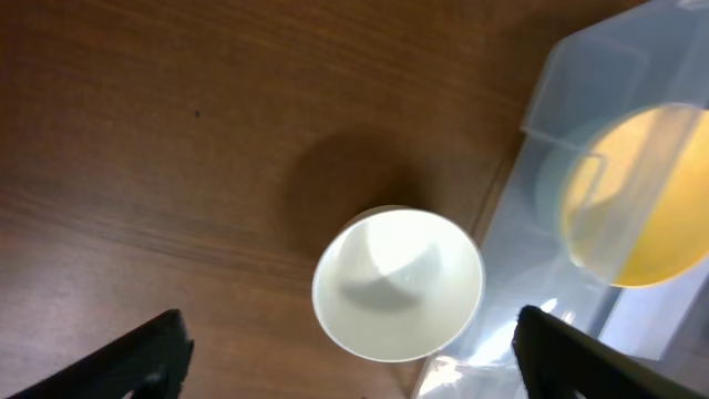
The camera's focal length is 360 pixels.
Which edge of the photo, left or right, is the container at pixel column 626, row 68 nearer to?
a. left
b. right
b
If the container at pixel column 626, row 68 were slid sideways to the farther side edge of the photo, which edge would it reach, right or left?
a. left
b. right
a
